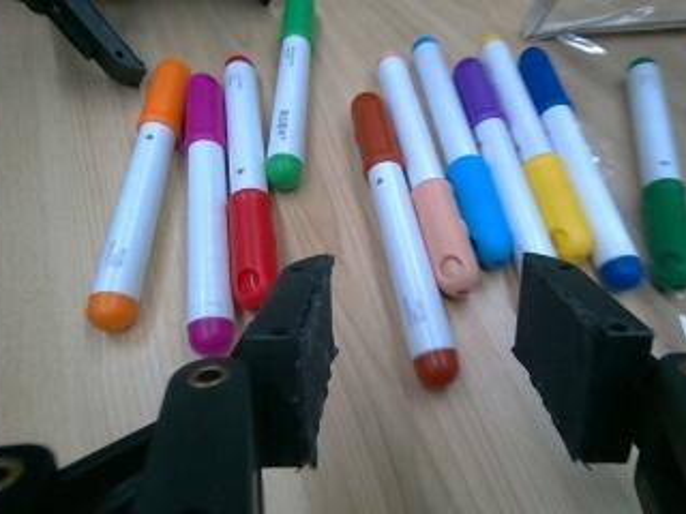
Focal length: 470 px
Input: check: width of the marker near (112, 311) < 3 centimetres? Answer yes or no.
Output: Yes.
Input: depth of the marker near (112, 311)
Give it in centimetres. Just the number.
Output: 15.2
